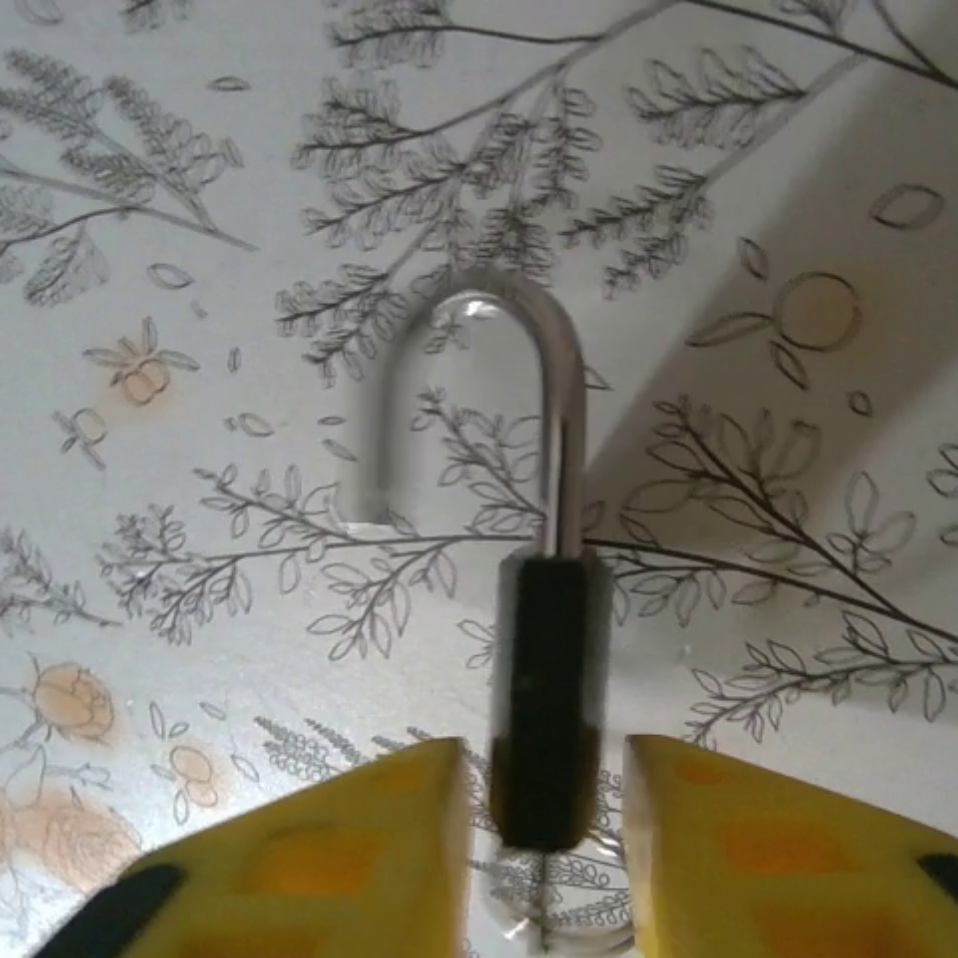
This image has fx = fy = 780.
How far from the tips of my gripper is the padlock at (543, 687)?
15 mm
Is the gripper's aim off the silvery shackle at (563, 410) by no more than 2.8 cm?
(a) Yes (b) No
(b) No
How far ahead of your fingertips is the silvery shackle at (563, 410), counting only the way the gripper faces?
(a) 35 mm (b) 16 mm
(b) 16 mm
